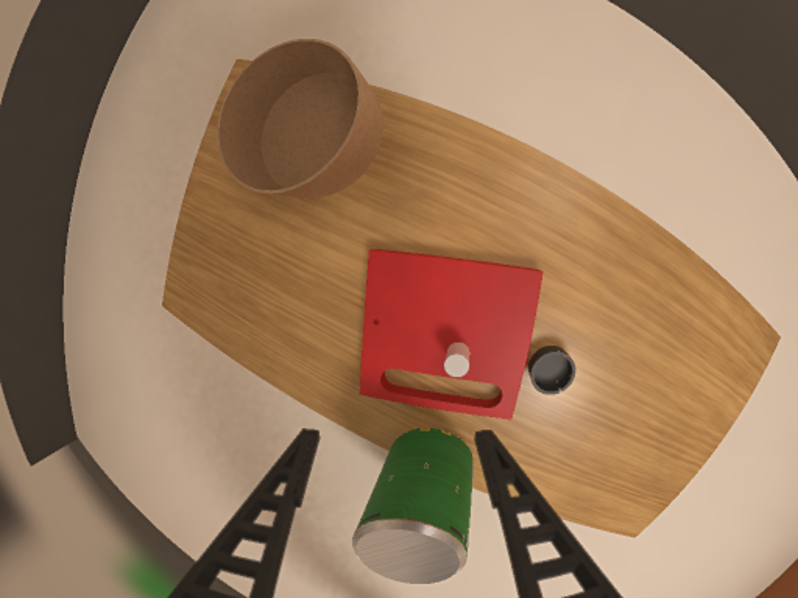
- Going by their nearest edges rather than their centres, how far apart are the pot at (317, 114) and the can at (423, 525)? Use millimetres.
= 196
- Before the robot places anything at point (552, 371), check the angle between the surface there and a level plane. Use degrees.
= 0
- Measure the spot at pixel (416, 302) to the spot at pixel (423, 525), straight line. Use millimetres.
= 144
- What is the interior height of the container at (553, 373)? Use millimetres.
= 11
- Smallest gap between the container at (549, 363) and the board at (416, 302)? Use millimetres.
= 5
